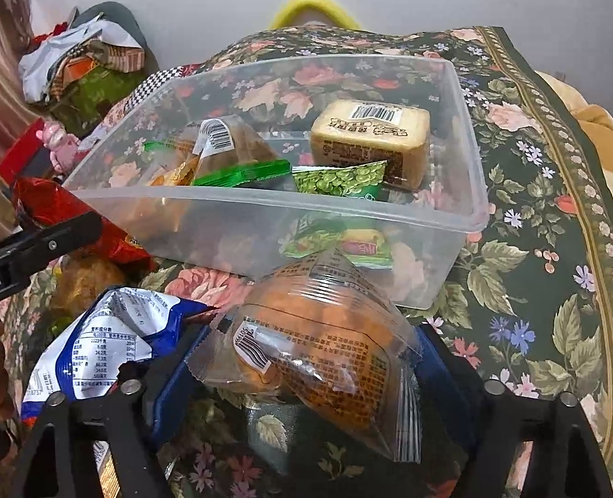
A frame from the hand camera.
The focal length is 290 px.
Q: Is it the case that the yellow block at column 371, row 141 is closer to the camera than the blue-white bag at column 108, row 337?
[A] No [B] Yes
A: A
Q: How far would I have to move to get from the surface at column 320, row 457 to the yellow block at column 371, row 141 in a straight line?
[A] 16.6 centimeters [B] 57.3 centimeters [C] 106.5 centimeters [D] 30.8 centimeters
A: A
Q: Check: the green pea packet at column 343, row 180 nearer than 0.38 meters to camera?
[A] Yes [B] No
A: A
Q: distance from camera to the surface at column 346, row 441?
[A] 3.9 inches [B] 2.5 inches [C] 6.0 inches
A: A
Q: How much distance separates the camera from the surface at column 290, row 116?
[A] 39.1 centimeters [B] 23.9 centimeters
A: B
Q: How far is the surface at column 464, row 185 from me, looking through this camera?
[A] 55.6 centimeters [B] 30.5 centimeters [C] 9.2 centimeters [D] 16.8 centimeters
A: C
